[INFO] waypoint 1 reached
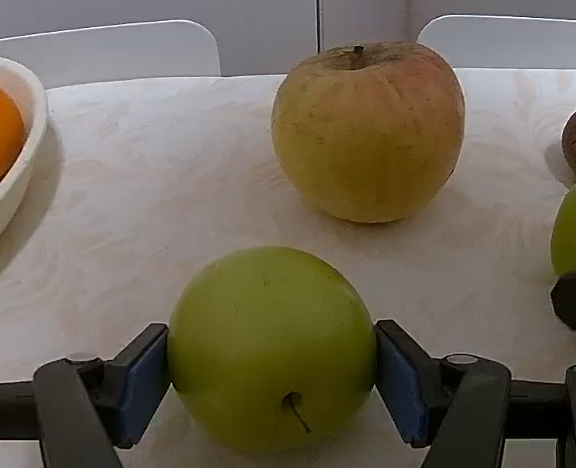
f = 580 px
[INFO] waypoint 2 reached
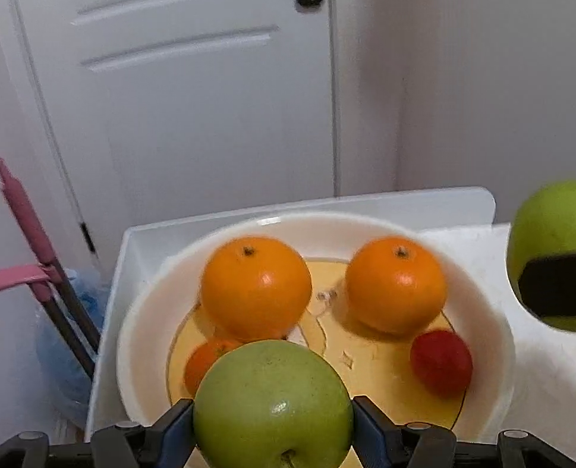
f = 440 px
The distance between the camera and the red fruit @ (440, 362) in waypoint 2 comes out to 19.9 cm.
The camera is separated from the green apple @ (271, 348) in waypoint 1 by 12.5 cm.
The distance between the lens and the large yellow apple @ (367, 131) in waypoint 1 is 18.7 cm.
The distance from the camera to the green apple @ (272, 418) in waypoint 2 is 11.6 cm.
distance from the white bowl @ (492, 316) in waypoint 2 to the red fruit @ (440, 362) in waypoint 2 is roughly 4.4 cm
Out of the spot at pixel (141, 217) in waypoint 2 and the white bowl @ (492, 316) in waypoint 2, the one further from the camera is the spot at pixel (141, 217) in waypoint 2.
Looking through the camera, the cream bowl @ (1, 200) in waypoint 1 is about 19.6 cm away.
